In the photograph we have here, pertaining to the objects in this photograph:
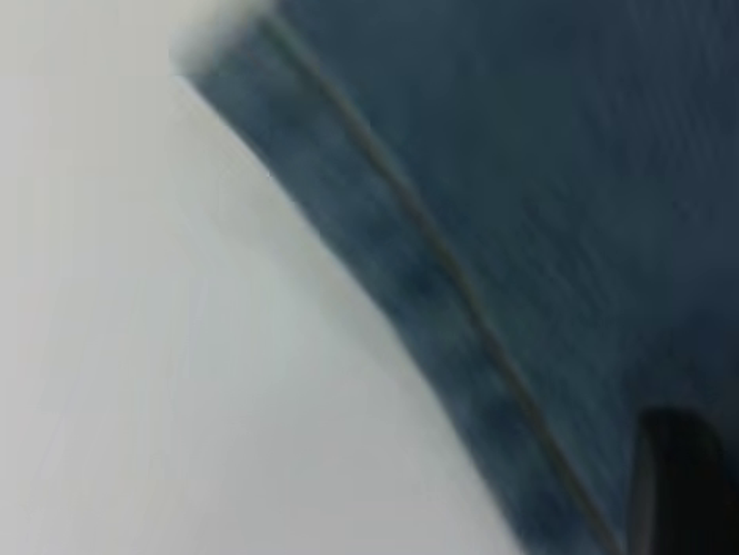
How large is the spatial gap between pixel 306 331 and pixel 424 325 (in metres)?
0.024

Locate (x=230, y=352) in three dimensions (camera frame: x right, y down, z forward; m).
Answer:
(-0.026, 0.014, 0.188)

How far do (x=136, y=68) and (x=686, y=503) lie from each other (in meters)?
0.147

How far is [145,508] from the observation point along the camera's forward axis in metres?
0.189

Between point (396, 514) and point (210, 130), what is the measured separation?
0.084 meters

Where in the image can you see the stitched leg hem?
(437, 301)

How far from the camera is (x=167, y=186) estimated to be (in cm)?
19.8

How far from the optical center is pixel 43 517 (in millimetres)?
196

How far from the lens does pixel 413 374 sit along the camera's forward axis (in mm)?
172

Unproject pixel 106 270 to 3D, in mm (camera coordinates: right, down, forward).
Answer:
(-53, -1, 201)

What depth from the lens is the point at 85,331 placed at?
20.0 centimetres

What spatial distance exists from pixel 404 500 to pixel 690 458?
72 mm

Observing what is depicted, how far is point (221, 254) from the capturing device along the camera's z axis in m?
0.191

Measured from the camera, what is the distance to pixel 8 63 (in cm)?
21.7

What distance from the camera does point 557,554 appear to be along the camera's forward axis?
6.21 inches
